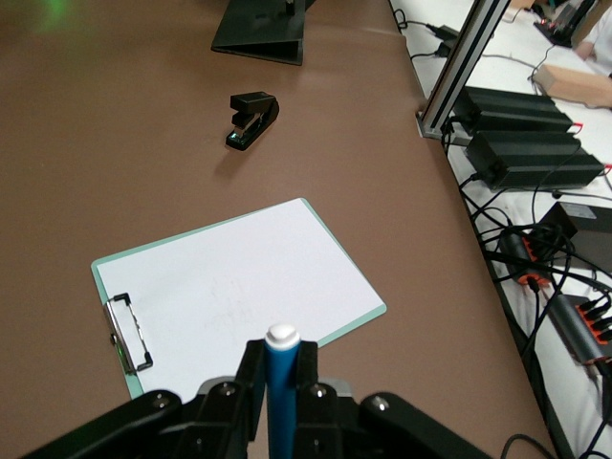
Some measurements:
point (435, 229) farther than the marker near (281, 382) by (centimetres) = 45.5
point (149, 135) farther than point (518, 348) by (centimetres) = 12.4
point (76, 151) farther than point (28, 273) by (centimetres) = 13.8
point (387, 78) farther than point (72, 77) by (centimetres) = 23.5
